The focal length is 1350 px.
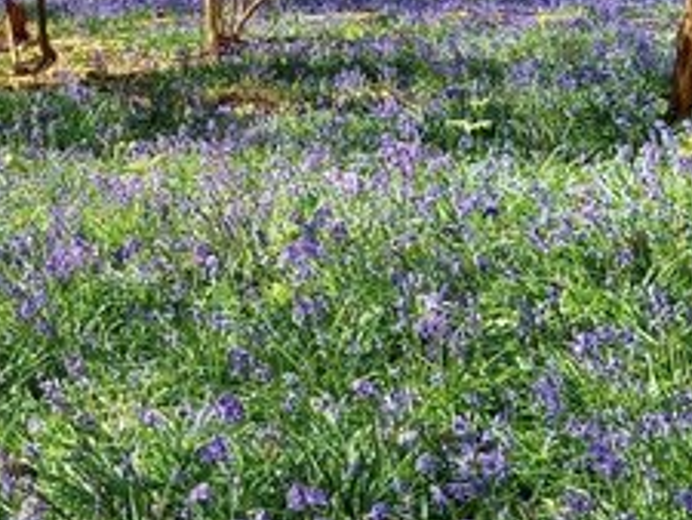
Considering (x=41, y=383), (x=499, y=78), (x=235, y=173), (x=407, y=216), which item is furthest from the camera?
(x=499, y=78)

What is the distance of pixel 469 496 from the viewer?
3473 mm

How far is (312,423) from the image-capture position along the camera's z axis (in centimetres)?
384

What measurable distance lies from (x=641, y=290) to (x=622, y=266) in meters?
0.29

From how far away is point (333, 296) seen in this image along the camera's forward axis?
481cm

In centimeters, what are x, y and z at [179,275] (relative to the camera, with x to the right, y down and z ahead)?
(-64, 6, 514)

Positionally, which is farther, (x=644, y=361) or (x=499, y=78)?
(x=499, y=78)

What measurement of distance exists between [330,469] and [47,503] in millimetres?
736

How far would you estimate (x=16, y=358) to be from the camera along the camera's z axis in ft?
14.4

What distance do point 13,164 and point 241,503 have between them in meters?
4.58

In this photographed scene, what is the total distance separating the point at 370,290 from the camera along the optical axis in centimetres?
488

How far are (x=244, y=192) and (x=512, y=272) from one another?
1736mm

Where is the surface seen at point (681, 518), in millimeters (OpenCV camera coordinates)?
(728, 569, 3196)

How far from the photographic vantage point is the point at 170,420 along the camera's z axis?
3787 mm

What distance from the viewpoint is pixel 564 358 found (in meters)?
4.26

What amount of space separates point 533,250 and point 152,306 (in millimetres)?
1443

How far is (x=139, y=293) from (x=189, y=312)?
0.28 m

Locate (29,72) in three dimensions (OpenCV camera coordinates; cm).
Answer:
(-297, -176, 1229)

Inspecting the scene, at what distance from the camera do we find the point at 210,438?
372 cm

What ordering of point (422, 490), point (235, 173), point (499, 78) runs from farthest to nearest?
point (499, 78)
point (235, 173)
point (422, 490)

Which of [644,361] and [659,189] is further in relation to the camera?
[659,189]

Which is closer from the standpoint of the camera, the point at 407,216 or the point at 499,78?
the point at 407,216

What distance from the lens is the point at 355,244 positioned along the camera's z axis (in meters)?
5.34
